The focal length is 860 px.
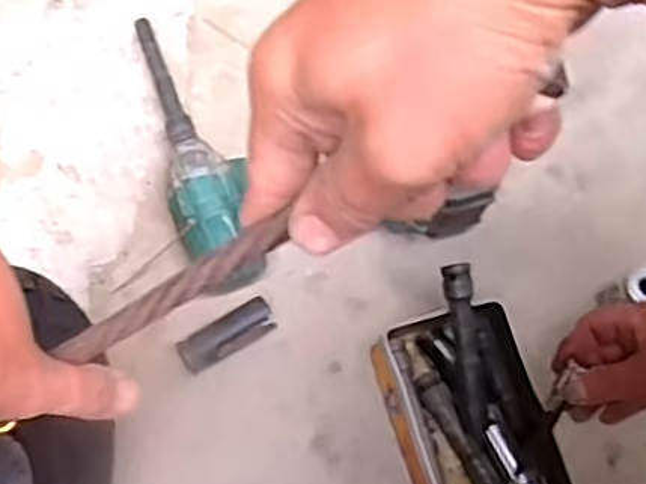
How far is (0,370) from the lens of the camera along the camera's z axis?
283 mm

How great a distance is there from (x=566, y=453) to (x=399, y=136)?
0.519 metres

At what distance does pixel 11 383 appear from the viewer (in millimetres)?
289

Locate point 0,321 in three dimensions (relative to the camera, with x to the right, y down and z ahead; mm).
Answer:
(-115, 28, 294)

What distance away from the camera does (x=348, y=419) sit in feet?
2.158

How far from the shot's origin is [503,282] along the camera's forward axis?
720 mm

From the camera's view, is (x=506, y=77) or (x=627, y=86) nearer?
(x=506, y=77)

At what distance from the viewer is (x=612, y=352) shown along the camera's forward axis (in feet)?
2.004

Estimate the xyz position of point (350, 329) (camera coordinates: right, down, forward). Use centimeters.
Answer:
(2.1, 7.1, 68.9)

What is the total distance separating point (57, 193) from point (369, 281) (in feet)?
0.875

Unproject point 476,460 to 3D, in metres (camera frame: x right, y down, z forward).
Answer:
(0.114, 0.165, 0.645)

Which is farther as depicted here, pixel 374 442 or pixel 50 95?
pixel 50 95

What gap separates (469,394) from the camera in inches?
25.18

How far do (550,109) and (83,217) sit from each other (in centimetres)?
51.8

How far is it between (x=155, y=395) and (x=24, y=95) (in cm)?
28.5

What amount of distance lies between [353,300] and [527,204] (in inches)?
6.52

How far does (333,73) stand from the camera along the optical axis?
8.66 inches

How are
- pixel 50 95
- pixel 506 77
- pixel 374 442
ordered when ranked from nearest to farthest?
pixel 506 77
pixel 374 442
pixel 50 95

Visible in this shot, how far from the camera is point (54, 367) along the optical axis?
1.034ft

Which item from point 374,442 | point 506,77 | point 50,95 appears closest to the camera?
point 506,77

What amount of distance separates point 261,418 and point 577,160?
0.349 meters

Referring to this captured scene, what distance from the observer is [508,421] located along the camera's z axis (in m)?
0.661
